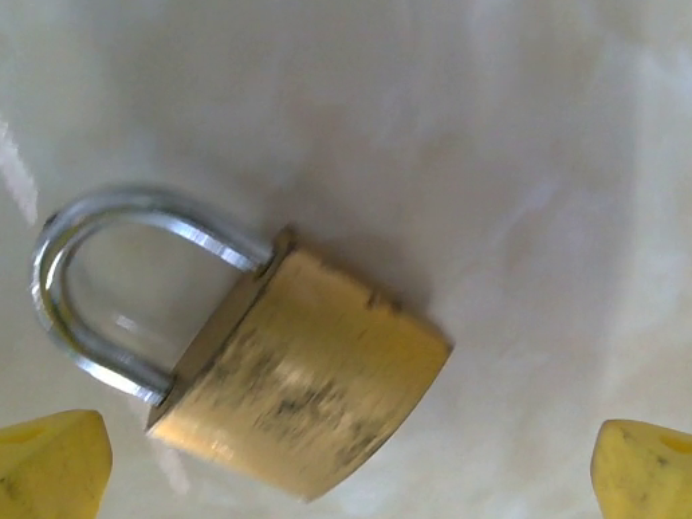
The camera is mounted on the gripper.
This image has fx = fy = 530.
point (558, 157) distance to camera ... 10.3 cm
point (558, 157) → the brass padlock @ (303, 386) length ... 6.6 cm
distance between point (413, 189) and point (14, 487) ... 7.9 cm
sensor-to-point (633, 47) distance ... 9.5 cm
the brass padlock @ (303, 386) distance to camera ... 9.5 cm
